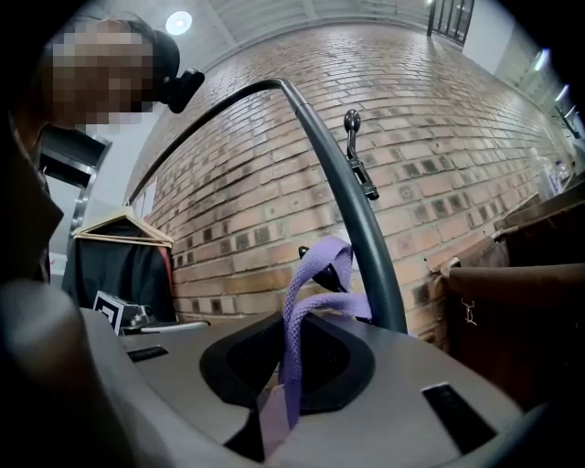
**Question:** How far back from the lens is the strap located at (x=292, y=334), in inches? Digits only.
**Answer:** 3.7

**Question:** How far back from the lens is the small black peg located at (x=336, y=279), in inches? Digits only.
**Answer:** 4.4

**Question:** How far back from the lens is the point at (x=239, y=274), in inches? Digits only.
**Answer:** 15.1

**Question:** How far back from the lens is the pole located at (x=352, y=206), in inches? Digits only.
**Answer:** 3.9

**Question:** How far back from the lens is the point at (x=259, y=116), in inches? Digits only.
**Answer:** 19.9

